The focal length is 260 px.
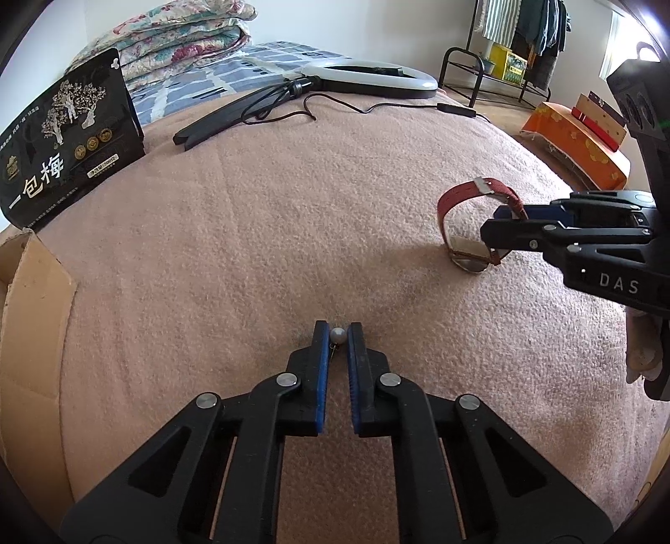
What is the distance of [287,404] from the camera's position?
6.8 cm

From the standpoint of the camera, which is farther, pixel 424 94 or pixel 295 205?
pixel 424 94

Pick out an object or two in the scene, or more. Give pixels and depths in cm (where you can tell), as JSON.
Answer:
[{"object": "cardboard box", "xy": [29, 309]}, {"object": "blanket", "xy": [292, 234], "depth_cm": 15.8}, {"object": "pearl earring", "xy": [337, 334], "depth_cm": 11.8}]

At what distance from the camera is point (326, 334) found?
0.347 feet

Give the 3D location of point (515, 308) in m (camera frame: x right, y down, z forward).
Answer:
(0.113, 0.028, 0.133)

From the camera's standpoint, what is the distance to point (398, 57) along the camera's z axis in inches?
52.27

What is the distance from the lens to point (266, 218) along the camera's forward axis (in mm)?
166

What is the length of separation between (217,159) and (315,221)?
12.9 centimetres

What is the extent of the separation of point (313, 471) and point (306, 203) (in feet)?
0.525

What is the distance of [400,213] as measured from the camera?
17.3 cm

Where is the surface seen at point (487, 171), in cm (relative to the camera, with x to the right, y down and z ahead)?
(15.4, -9.5, 22.0)

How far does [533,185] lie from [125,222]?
407 millimetres

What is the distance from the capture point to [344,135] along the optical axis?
0.783 feet

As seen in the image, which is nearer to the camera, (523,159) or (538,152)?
(523,159)

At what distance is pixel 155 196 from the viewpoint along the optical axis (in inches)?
7.07

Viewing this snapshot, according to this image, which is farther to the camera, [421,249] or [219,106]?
[219,106]

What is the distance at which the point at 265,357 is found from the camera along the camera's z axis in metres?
0.114

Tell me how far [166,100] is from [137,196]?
1.381 feet
